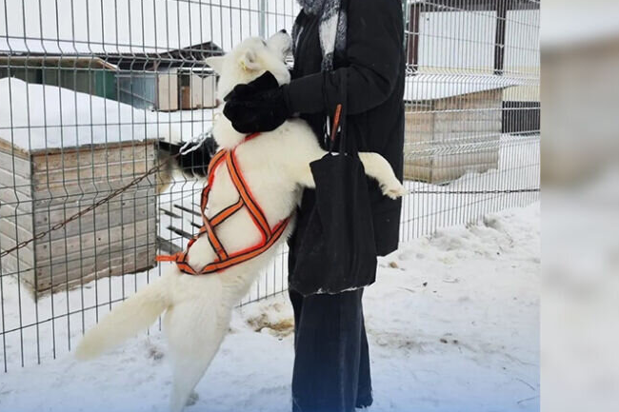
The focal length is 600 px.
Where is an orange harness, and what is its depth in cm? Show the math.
Location: (225, 215)
Edge pixels: (211, 272), (257, 133)
Apparent size = sqrt((257 - 211)^2 + (272 - 133)^2) = 146 px
Real size: about 46.6 cm
Distance from the camera = focal length * real size / apparent size = 600 * 46.6 / 146 = 191.5 cm
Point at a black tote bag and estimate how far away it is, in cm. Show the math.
Location: (336, 221)
Edge pixels: (332, 291), (344, 84)
Apparent size = sqrt((344 - 332)^2 + (291 - 84)^2) = 207 px
Real size: about 58.0 cm
Distance from the camera = focal length * real size / apparent size = 600 * 58.0 / 207 = 168.1 cm
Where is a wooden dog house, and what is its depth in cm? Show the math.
Location: (62, 183)
Edge pixels: (10, 78), (108, 274)
Apparent size = sqrt((108 - 10)^2 + (274 - 78)^2) = 219 px
Real size: about 102.3 cm
Distance from the camera = focal length * real size / apparent size = 600 * 102.3 / 219 = 280.3 cm
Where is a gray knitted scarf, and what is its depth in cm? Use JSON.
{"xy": [329, 4], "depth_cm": 168.5}
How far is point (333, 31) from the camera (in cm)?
168.0
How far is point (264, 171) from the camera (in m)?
1.916
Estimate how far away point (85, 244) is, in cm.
292.3
